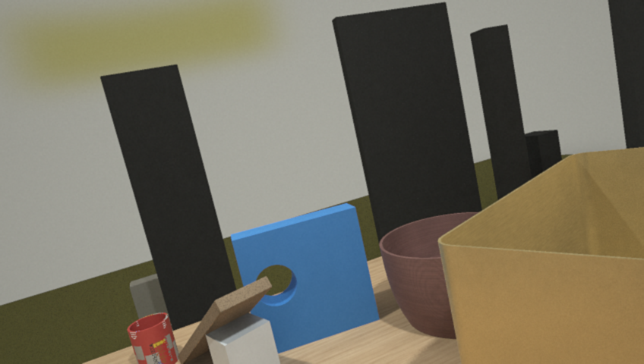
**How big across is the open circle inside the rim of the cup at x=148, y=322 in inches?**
About 1.7 inches.

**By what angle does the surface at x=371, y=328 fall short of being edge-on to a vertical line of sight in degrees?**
About 90°.

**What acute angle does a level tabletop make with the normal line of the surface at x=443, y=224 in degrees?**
About 1°.

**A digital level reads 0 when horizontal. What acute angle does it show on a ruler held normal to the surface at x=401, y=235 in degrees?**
About 0°.

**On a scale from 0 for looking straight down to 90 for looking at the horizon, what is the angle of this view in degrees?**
About 82°.

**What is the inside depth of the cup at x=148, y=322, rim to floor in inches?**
About 2.1 inches.

